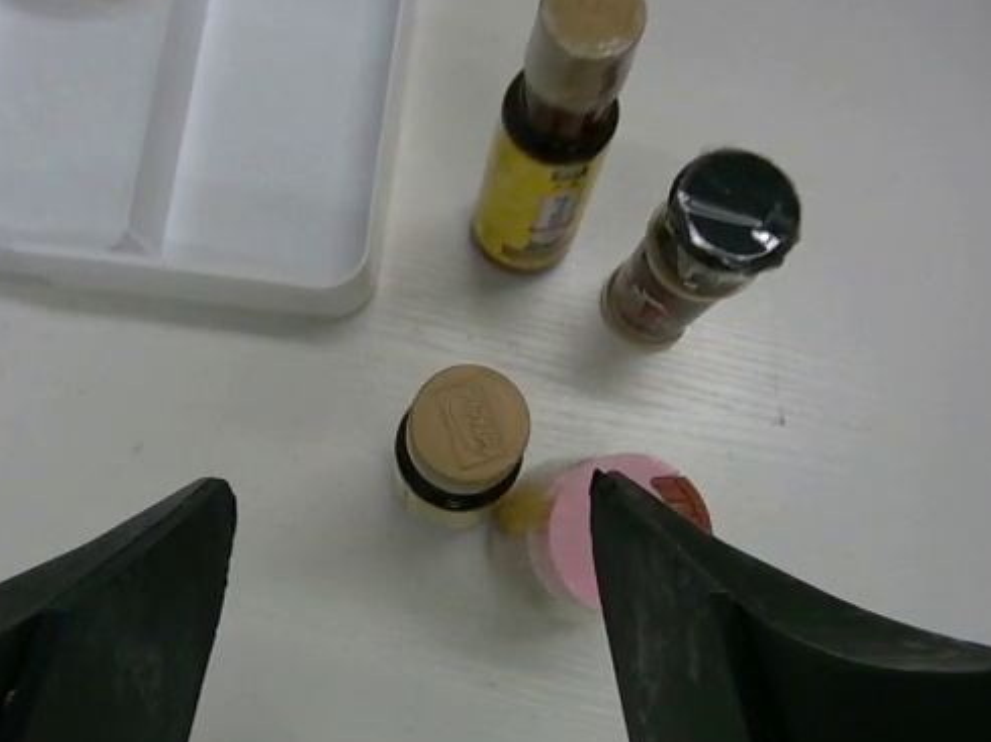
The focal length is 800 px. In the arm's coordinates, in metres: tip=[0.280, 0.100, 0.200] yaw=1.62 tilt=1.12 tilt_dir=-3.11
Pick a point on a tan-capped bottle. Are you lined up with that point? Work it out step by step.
Tan-capped bottle: at (462, 443)
Going straight down, the gripper lands at: (420, 541)
Offset right in the picture ≈ 0.011 m
Offset up in the picture ≈ 0.013 m
Picture right, in the arm's axes = (cos(yaw), sin(yaw)) = (cos(1.62), sin(1.62)) = (-0.049, 0.999)
Picture up, in the arm's axes = (-sin(yaw), cos(yaw)) = (-0.999, -0.049)
Move = offset right · picture right + offset up · picture up = 0.011 · (-0.049, 0.999) + 0.013 · (-0.999, -0.049) = (-0.014, 0.010) m
Goal = tip + move = (0.280, 0.100) + (-0.014, 0.010) = (0.266, 0.110) m
Length of the move = √((-0.014)² + 0.010²) = 0.017 m
Lined up (within 0.02 m)? 0.017 < 0.02, so yes
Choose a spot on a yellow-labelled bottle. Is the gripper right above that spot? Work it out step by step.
Yellow-labelled bottle: at (567, 120)
Going straight down, the gripper lands at: (420, 541)
Offset right in the picture ≈ 0.045 m
Offset up in the picture ≈ 0.113 m
Picture right, in the arm's axes = (cos(yaw), sin(yaw)) = (cos(1.62), sin(1.62)) = (-0.049, 0.999)
Picture up, in the arm's axes = (-sin(yaw), cos(yaw)) = (-0.999, -0.049)
Move = offset right · picture right + offset up · picture up = 0.045 · (-0.049, 0.999) + 0.113 · (-0.999, -0.049) = (-0.115, 0.039) m
Goal = tip + move = (0.280, 0.100) + (-0.115, 0.039) = (0.165, 0.139) m
Length of the move = √((-0.115)² + 0.039²) = 0.121 m
Lined up (within 0.02 m)? 0.121 ≥ 0.02, so no
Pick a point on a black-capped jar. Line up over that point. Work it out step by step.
Black-capped jar: at (698, 251)
Going straight down, the gripper lands at: (420, 541)
Offset right in the picture ≈ 0.085 m
Offset up in the picture ≈ 0.079 m
Picture right, in the arm's axes = (cos(yaw), sin(yaw)) = (cos(1.62), sin(1.62)) = (-0.049, 0.999)
Picture up, in the arm's axes = (-sin(yaw), cos(yaw)) = (-0.999, -0.049)
Move = offset right · picture right + offset up · picture up = 0.085 · (-0.049, 0.999) + 0.079 · (-0.999, -0.049) = (-0.083, 0.081) m
Goal = tip + move = (0.280, 0.100) + (-0.083, 0.081) = (0.197, 0.181) m
Length of the move = √((-0.083)² + 0.081²) = 0.116 m
Lined up to begin with (within 0.02 m)? 0.116 ≥ 0.02, so no
